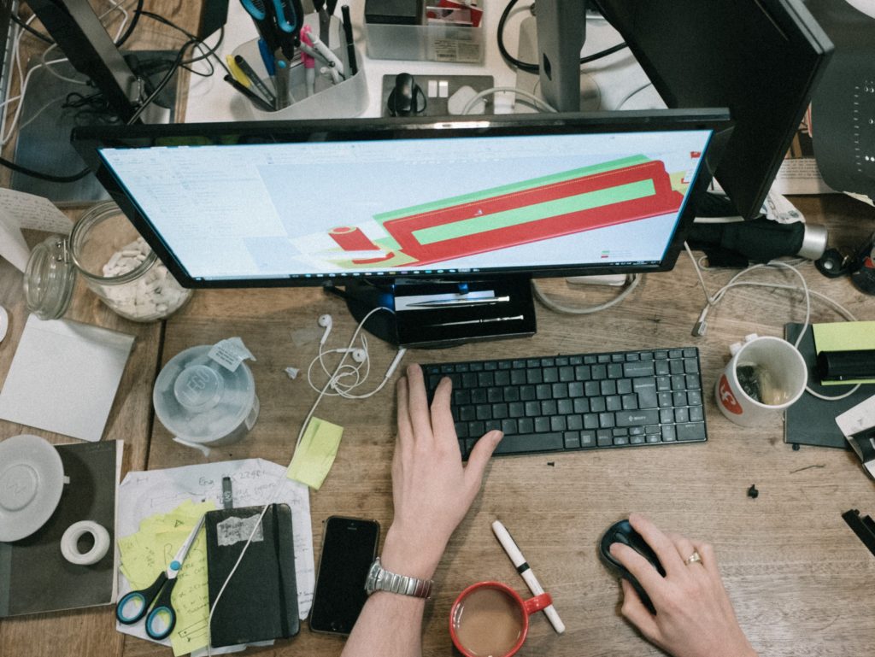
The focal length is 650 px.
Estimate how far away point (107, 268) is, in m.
0.913
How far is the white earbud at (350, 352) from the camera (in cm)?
92.5
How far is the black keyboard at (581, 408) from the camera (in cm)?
88.7
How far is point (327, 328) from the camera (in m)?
0.938
